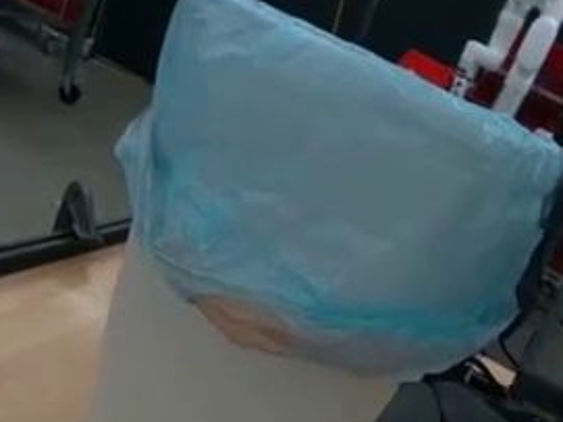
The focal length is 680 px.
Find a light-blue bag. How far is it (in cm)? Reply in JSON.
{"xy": [339, 196], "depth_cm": 27.5}
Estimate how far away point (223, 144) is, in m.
0.28
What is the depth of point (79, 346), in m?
0.52
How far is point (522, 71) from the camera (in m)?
2.52
